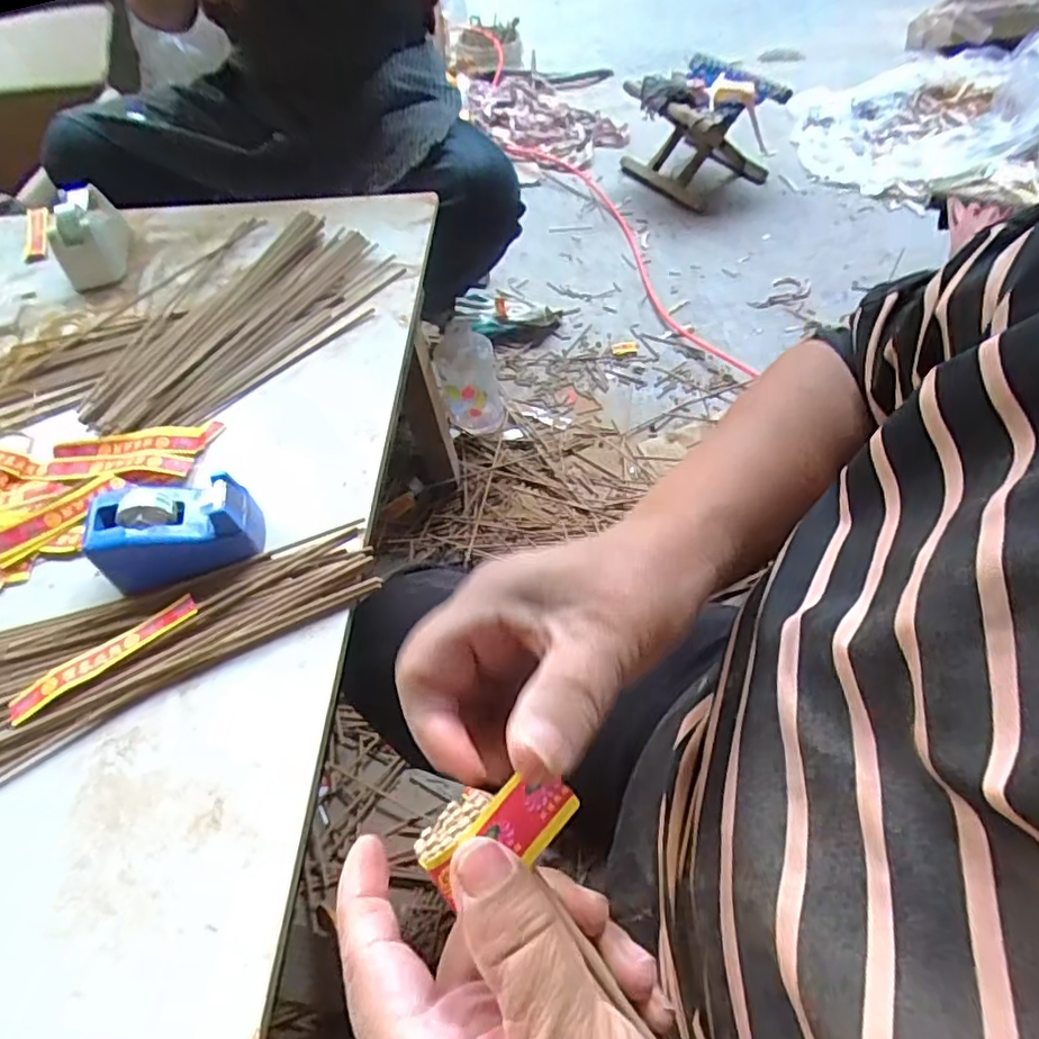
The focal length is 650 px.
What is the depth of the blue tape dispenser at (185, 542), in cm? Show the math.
Opposite edges: (84, 555), (257, 503)
True span ~ 12.3 cm
Apparent span = sqrt((257 - 84)**2 + (555 - 503)**2) = 181 px
Depth = focal length * true span / apparent span = 650 * 12.3 / 181 = 44.2 cm
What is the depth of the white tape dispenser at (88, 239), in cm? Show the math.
Opposite edges: (88, 185), (88, 291)
True span ~ 11.4 cm
Apparent span = 291 - 185 = 106 px
Depth = focal length * true span / apparent span = 650 * 11.4 / 106 = 69.9 cm
